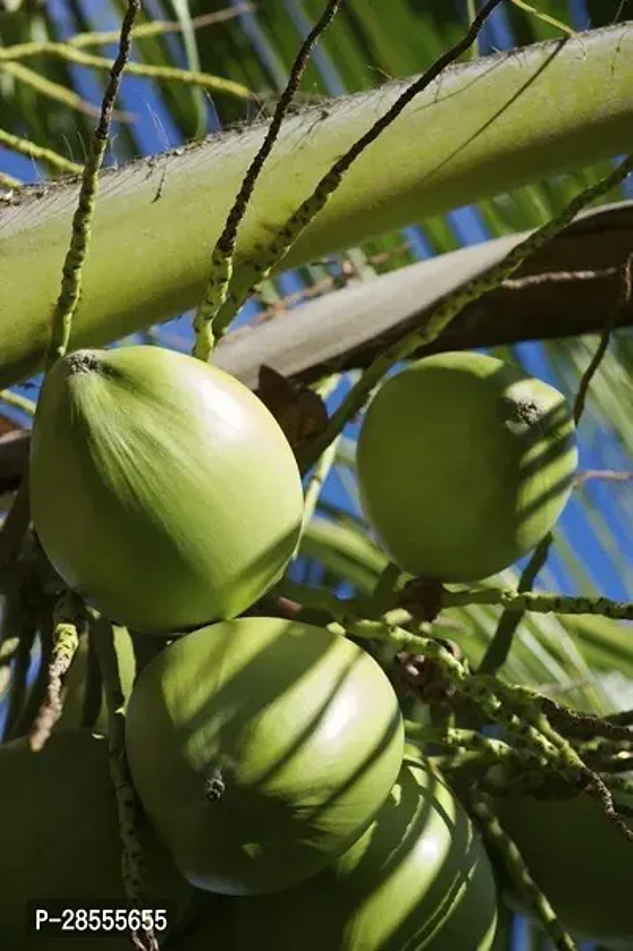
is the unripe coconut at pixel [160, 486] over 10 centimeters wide yes
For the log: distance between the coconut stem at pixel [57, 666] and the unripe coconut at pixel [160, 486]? 15 centimeters
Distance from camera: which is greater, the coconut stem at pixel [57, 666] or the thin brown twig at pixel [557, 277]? the thin brown twig
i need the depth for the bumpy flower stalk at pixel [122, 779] 157 centimeters
